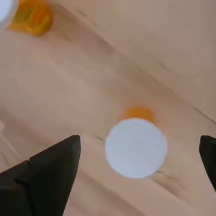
| gripper tip distance to the white-capped medicine bottle at pixel (136,147) (meters) | 0.031 |
